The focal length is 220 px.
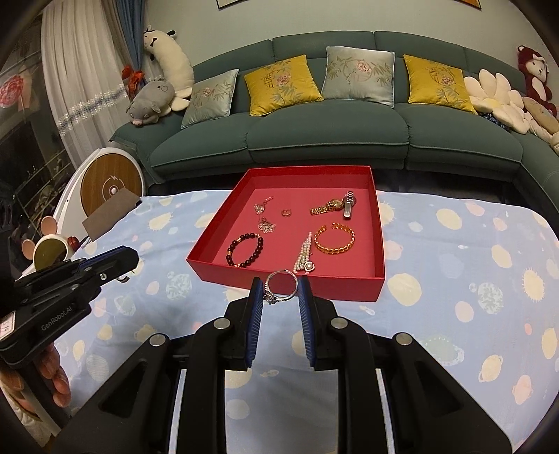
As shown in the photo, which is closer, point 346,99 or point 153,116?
point 346,99

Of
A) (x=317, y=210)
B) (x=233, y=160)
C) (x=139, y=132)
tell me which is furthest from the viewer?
(x=139, y=132)

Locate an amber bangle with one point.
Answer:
[335, 239]

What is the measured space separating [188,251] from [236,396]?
25.2 cm

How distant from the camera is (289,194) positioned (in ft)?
1.363

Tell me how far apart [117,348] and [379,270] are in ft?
1.249

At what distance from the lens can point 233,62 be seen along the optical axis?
4.031ft

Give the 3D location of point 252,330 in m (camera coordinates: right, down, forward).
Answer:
(-0.011, 0.042, 0.080)

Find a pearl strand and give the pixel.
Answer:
(303, 258)

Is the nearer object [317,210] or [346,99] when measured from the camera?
[317,210]

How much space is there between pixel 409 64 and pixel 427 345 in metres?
1.417

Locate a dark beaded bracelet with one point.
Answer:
(246,249)

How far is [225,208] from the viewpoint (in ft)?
1.152

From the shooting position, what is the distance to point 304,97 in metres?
1.033

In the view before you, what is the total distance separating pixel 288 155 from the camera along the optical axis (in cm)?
88.6

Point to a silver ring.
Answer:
(281, 288)

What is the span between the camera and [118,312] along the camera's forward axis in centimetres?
26.7

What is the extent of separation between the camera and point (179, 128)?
1311 millimetres

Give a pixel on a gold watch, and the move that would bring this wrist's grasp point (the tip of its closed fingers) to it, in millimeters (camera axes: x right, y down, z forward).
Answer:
[328, 206], offset (80, -71, 223)

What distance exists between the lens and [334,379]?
16.7 centimetres

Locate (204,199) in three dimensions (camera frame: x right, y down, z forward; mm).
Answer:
(-174, -63, 472)

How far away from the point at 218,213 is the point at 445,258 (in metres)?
0.349

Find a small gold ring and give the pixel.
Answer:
[286, 212]
